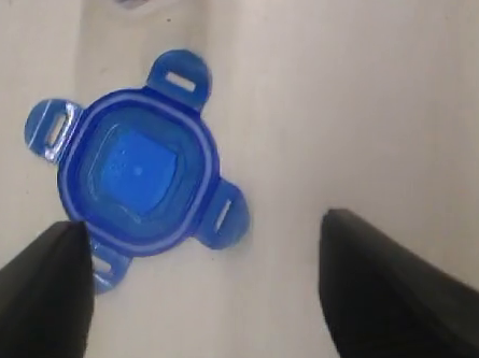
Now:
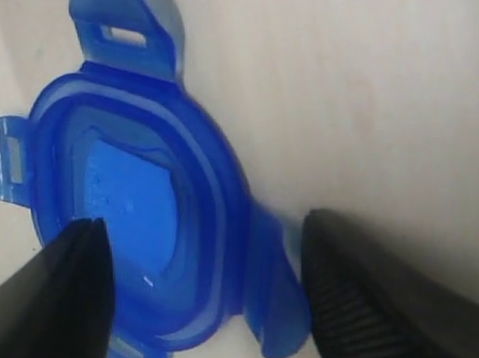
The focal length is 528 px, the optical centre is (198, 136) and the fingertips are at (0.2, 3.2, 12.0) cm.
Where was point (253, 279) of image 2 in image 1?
[209, 217]
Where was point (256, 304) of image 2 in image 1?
[209, 229]
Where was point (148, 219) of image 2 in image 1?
[149, 180]
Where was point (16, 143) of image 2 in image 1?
[62, 118]
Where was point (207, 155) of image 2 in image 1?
[210, 151]
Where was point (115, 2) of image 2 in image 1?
[186, 65]
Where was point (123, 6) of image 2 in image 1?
[190, 68]
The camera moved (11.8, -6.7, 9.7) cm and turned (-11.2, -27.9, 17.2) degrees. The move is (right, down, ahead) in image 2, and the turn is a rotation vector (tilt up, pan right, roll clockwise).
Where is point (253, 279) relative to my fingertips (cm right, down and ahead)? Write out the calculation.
Same point in image 1: (209, 217)
Lens distortion: small
With the camera's turn undone = (209, 217) rotated by (11.2, 27.9, -17.2) degrees = (499, 66)
Parallax in x = 499 - 253 = 246 px
Pixels from centre = 499 - 198 = 301 px
Depth = (focal length × move right - pixels from centre × move ahead) / parallax = (528 × 11.8 - 301 × 9.7) / 246 = (6230.4 - 2919.7) / 246 = 3310.7 / 246 = 13.5 cm
Right of the camera = (x - centre x) × depth / focal length = (253 - 198) × 13.5 / 528 = 1.4 cm
Down from the camera = (y - centre y) × depth / focal length = (279 - 136) × 13.5 / 528 = 3.7 cm
From the fingertips = (right, down, depth) - fingertips = (1.4, 3.7, 13.5) - (0.2, 3.2, 12.0) = (1.2, 0.5, 1.5) cm
Is that point where the fingertips would close? maybe
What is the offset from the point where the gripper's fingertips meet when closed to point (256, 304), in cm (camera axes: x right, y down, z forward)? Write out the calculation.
Same point in image 1: (209, 229)
Lens distortion: small
With the camera's turn undone = (209, 229) rotated by (11.2, 27.9, -17.2) degrees = (502, 79)
Parallax in x = 502 - 256 = 246 px
Pixels from centre = 502 - 198 = 304 px
Depth = (focal length × move right - pixels from centre × move ahead) / parallax = (528 × 11.8 - 304 × 9.7) / 246 = (6230.4 - 2948.8) / 246 = 3281.6 / 246 = 13.3 cm
Right of the camera = (x - centre x) × depth / focal length = (256 - 198) × 13.3 / 528 = 1.5 cm
Down from the camera = (y - centre y) × depth / focal length = (304 - 136) × 13.3 / 528 = 4.2 cm
From the fingertips = (right, down, depth) - fingertips = (1.5, 4.2, 13.3) - (0.2, 3.2, 12.0) = (1.3, 1.0, 1.3) cm
Is that point where the fingertips would close? maybe
